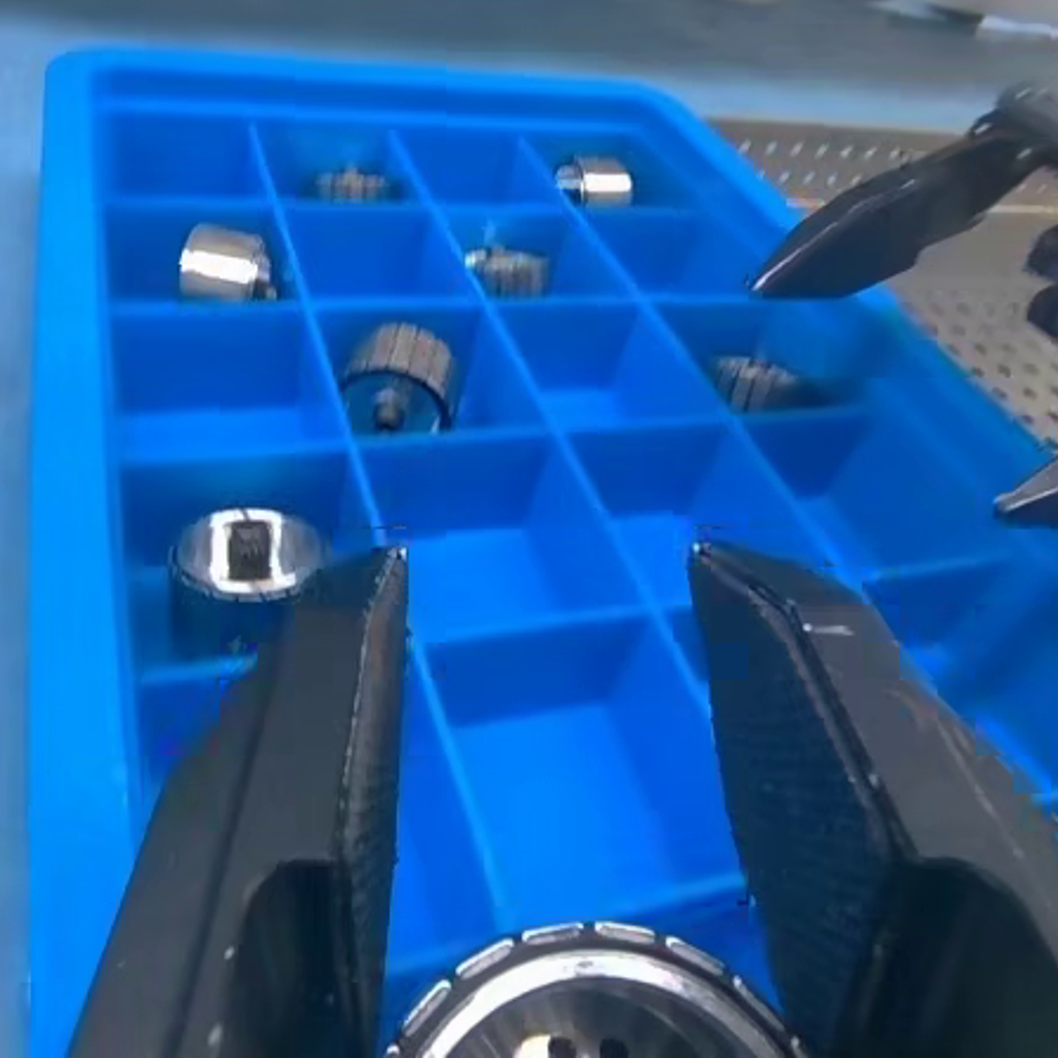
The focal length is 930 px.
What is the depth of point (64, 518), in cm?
16.2
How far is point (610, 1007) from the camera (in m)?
0.077
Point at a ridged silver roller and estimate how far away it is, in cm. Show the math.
Pixel: (402, 379)
Edges: (341, 379), (459, 379)
Span in pixels = 459 - 341 = 118 px
Real span ≈ 3.2 cm
Depth = focal length × real span / span in pixels = 930 × 3.2 / 118 = 25.2 cm
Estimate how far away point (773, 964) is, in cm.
8.3
